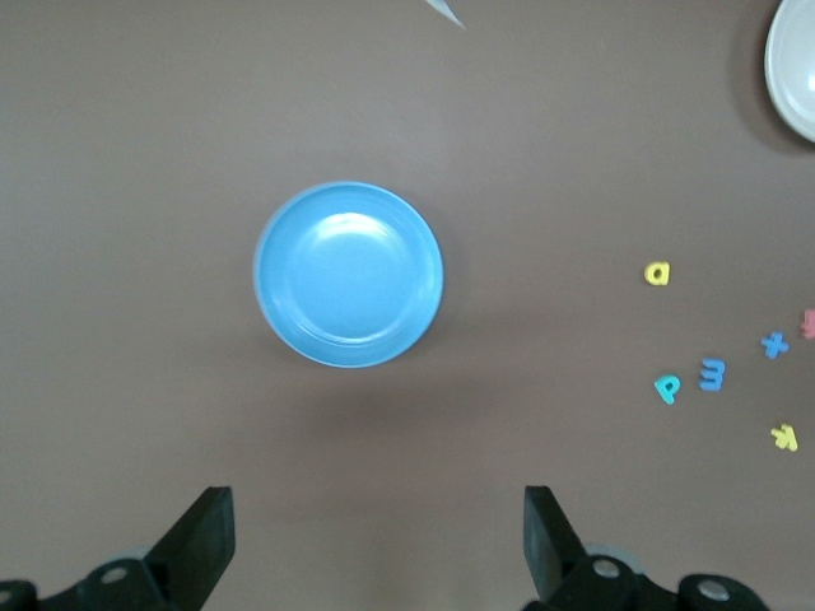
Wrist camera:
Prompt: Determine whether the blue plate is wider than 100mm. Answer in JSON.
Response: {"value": true}

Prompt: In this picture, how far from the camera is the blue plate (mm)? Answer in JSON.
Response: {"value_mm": 537}

